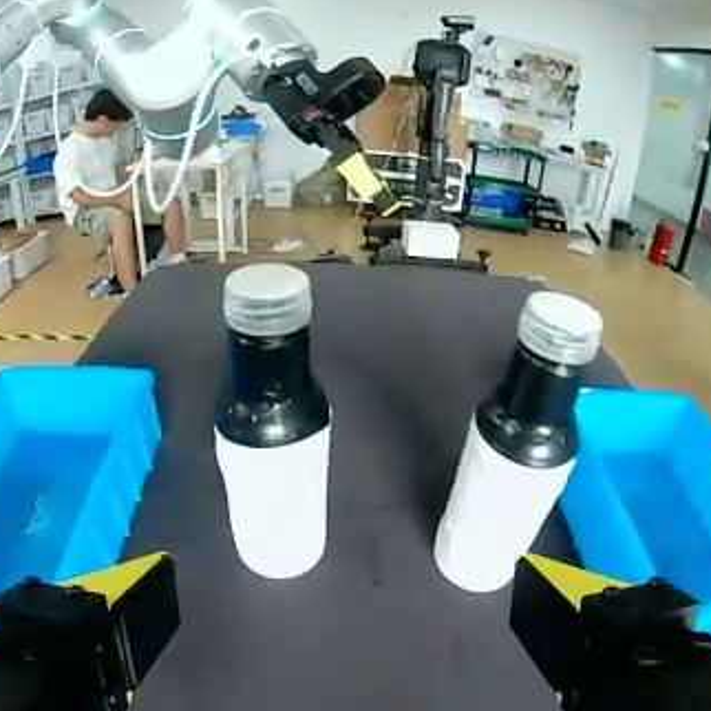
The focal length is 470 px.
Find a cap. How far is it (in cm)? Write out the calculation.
Location: (266, 296)
Endpoints: (224, 300), (310, 300)
Apparent span = 310 - 224 = 86 px
True span ≈ 3.8 cm
Distance from the camera = focal length × true span / apparent span = 470 × 3.8 / 86 = 20.8 cm
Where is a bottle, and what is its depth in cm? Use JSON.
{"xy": [520, 447], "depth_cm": 22.9}
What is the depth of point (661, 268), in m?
3.485
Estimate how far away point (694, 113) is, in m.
2.844
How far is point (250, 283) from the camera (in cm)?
19.6
